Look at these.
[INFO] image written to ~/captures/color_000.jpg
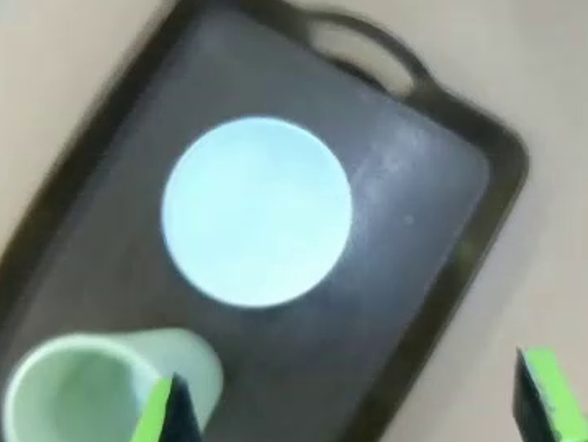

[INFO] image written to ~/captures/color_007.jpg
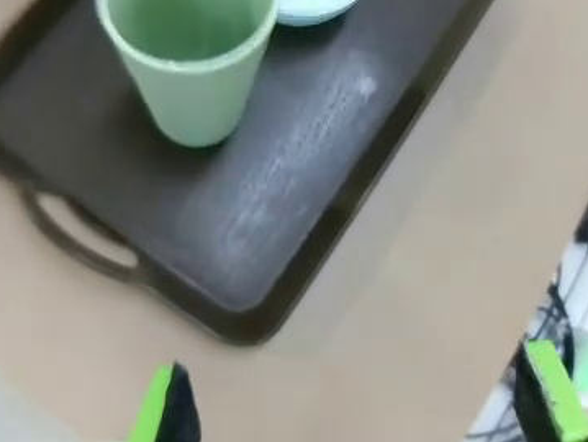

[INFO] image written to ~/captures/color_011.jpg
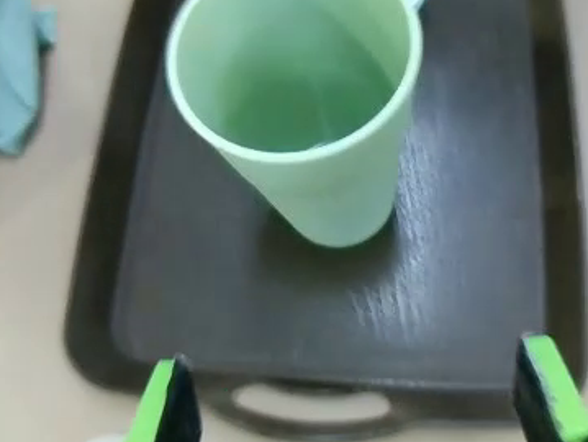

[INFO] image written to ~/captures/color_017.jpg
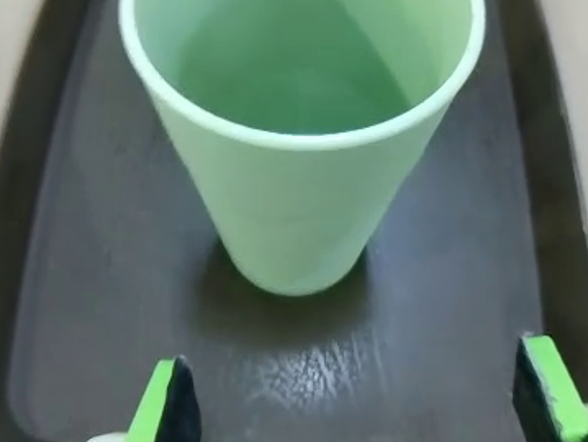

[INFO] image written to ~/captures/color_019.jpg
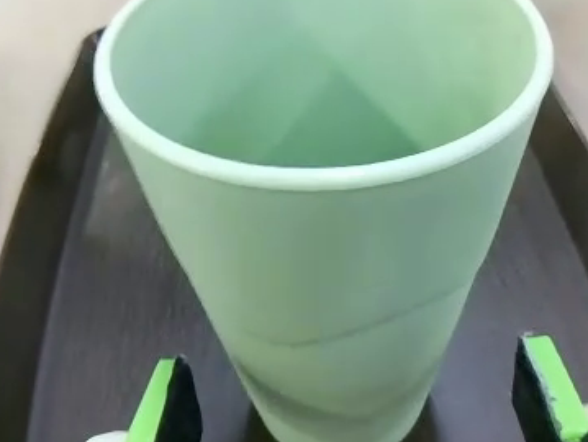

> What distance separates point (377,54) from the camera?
0.149 m.
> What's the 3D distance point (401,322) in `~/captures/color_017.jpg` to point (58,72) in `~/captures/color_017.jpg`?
0.222 m.
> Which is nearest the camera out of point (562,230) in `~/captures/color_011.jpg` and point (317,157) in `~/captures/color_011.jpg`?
Point (317,157) in `~/captures/color_011.jpg`.
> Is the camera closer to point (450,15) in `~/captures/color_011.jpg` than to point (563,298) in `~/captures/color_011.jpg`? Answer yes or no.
No.
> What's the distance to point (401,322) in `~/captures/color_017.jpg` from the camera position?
0.263 m.
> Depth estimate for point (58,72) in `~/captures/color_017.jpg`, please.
0.303 m.
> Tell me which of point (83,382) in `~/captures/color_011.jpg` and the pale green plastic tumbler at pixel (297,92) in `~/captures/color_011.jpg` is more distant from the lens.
Point (83,382) in `~/captures/color_011.jpg`.
